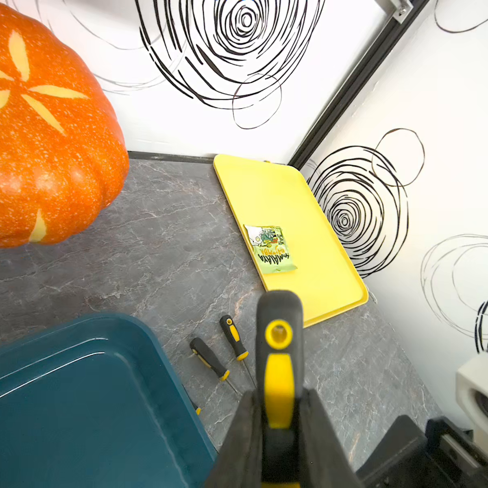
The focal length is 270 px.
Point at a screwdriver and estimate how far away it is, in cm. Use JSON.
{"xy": [228, 324], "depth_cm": 38.6}
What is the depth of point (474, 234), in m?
0.537
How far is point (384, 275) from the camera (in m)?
0.675
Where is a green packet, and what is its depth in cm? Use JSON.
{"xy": [266, 238], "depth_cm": 53.0}
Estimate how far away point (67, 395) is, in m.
0.261
